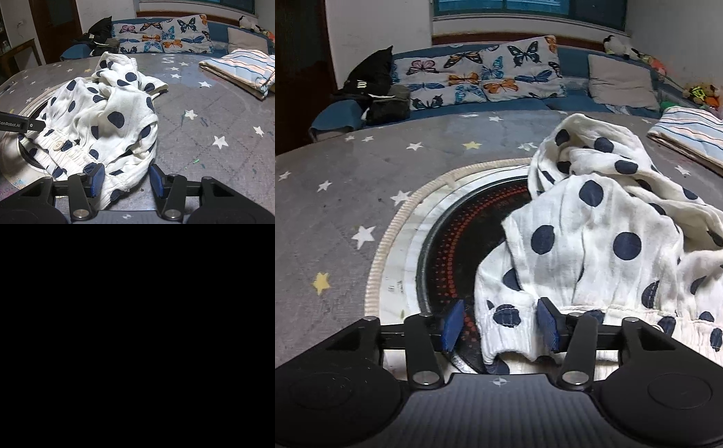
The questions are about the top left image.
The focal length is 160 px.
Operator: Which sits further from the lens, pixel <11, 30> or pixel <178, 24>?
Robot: Pixel <11, 30>
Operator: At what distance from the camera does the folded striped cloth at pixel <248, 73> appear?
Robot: Around 1ft
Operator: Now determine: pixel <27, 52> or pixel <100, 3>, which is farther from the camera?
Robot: Pixel <27, 52>
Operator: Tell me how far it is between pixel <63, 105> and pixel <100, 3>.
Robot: Around 7ft
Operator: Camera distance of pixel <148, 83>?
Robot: Around 1ft
